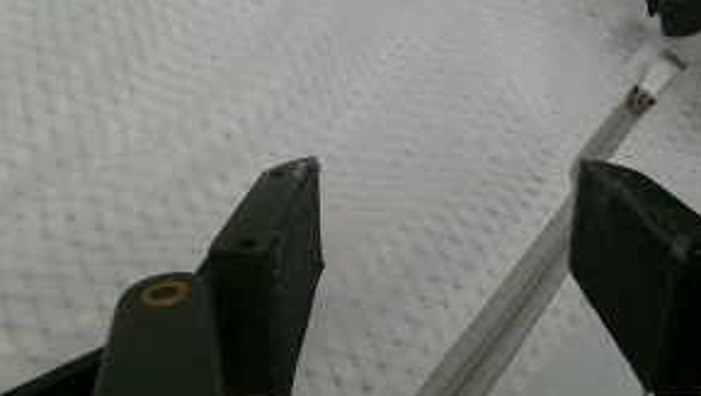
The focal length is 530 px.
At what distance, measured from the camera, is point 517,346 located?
0.564 ft

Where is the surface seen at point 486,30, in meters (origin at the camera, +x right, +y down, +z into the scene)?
(0.061, -0.075, 0.231)

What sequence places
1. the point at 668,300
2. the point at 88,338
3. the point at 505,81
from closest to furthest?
the point at 668,300 → the point at 88,338 → the point at 505,81

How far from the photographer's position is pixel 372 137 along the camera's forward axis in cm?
19.1

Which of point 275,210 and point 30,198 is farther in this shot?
point 30,198

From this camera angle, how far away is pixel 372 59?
0.207m

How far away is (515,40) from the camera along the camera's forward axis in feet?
0.764

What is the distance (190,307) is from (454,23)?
0.638 ft

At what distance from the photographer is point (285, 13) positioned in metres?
0.207

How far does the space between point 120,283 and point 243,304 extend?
3.41 inches

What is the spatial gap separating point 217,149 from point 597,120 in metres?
0.162

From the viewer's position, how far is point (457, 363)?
0.165 meters

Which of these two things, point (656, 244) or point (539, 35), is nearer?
point (656, 244)

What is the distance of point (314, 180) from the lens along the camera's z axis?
109 millimetres

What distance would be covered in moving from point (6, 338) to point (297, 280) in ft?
0.303

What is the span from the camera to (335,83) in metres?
0.197

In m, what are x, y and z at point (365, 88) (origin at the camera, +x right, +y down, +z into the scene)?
(0.006, -0.041, 0.200)

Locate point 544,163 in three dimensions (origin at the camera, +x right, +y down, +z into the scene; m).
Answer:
(0.078, -0.014, 0.207)

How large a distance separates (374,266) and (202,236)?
54 millimetres

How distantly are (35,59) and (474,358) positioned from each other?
16.7 centimetres

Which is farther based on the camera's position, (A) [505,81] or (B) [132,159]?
(A) [505,81]

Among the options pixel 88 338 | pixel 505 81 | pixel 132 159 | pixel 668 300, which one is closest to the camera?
pixel 668 300

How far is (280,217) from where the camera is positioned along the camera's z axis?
86 mm
